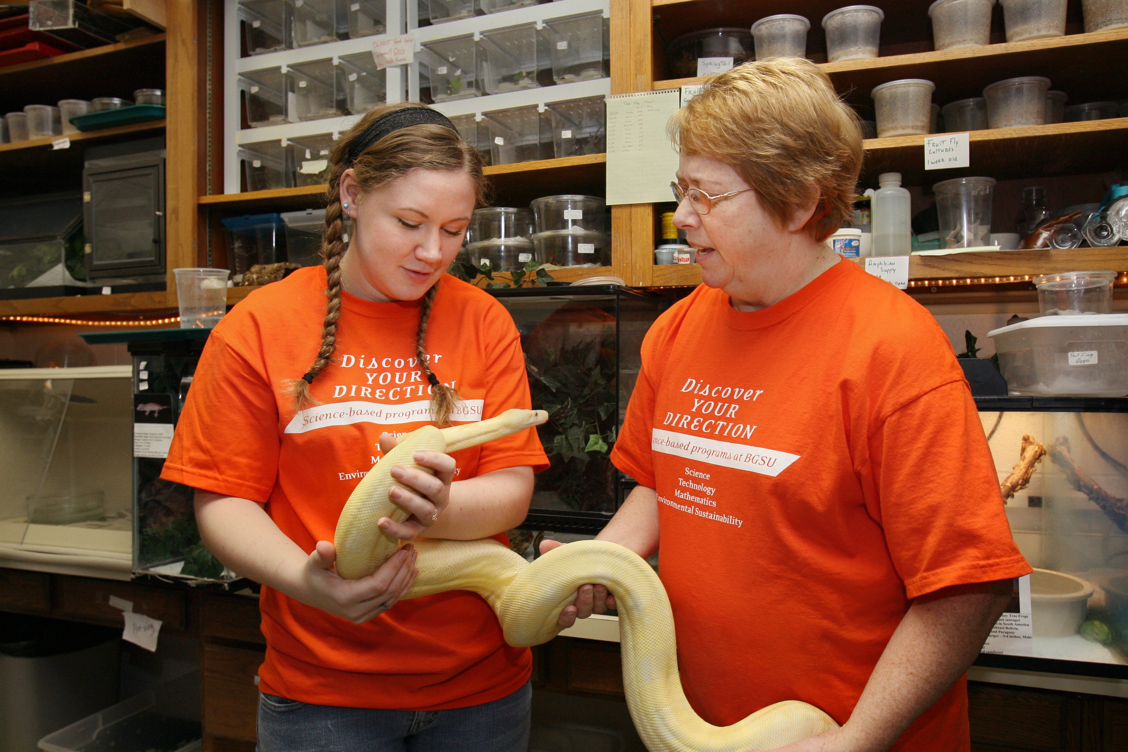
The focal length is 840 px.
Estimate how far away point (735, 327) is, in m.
0.97
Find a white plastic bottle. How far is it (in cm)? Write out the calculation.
Location: (891, 217)
Edge pixels: (890, 173), (893, 255)
Apparent size = √((893 - 890)² + (255 - 173)²) = 82 px
True size ≈ 15.7 cm
Depth = focal length × true size / apparent size = 840 × 15.7 / 82 = 160.8 cm
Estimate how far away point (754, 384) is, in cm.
92.1
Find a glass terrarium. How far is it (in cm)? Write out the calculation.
Location: (580, 391)
Edge pixels: (578, 531), (582, 287)
Apparent size = √((582 - 578)² + (531 - 287)²) = 244 px
True size ≈ 45.2 cm
Depth = focal length × true size / apparent size = 840 × 45.2 / 244 = 155.6 cm
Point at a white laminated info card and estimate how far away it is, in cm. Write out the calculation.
Location: (641, 147)
Edge pixels: (636, 203), (645, 91)
Apparent size = √((645 - 636)² + (203 - 91)²) = 112 px
True size ≈ 23.0 cm
Depth = focal length × true size / apparent size = 840 × 23.0 / 112 = 172.5 cm
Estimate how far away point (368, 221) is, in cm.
99.8
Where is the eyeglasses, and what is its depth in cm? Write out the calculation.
Location: (700, 197)
Edge pixels: (673, 195), (750, 190)
Apparent size = √((750 - 673)² + (195 - 190)²) = 77 px
True size ≈ 8.5 cm
Depth = focal length × true size / apparent size = 840 × 8.5 / 77 = 92.7 cm
